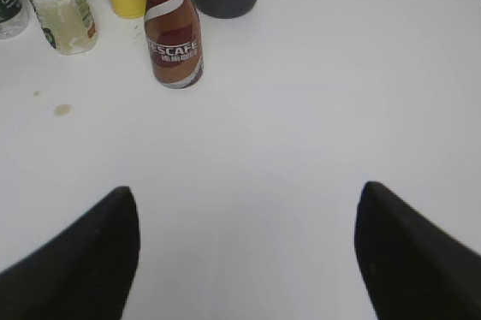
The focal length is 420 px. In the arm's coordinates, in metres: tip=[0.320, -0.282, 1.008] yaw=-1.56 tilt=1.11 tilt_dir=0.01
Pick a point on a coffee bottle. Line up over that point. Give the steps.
Coffee bottle: at (172, 25)
Where the gripper would land: below the picture
Gap right in the picture ≈ -0.068 m
Gap up in the picture ≈ 0.273 m
Picture right, in the arm's axes = (cos(yaw), sin(yaw)) = (cos(-1.56), sin(-1.56)) = (0.011, -1.000)
Picture up, in the arm's axes = (-sin(yaw), cos(yaw)) = (1.000, 0.011)
Move = gap right * picture right + gap up * picture up = -0.068 * (0.011, -1.000) + 0.273 * (1.000, 0.011) = (0.272, 0.071) m
Target = tip + move = (0.320, -0.282) + (0.272, 0.071) = (0.592, -0.211) m
Length of the move = sqrt(0.272^2 + 0.071^2) = 0.281 m
Lined up already (within 0.02 m)? 0.281 >= 0.02, so no
